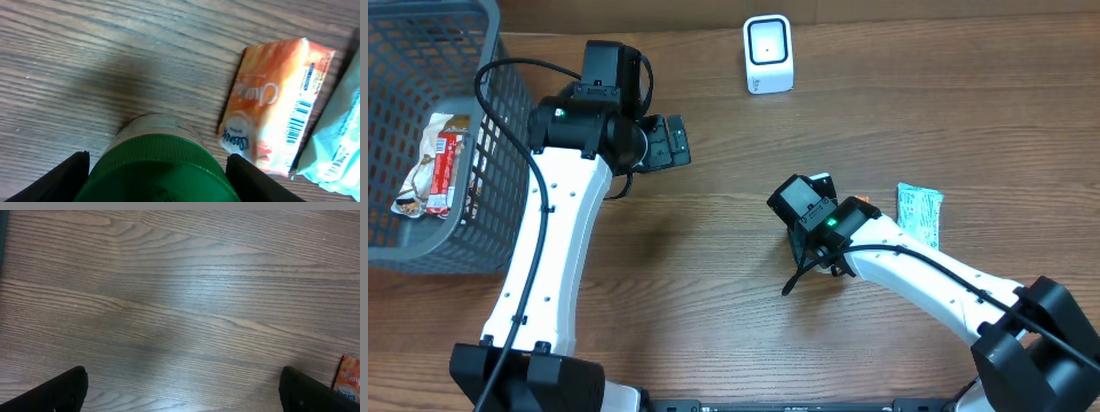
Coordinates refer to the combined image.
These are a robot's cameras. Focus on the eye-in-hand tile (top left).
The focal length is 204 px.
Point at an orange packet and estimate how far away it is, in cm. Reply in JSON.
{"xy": [275, 102], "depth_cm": 10.8}
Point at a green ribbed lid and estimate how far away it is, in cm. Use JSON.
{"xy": [156, 174], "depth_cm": 6.5}
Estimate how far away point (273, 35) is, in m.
0.155
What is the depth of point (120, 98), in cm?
14.6
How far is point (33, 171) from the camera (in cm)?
14.4
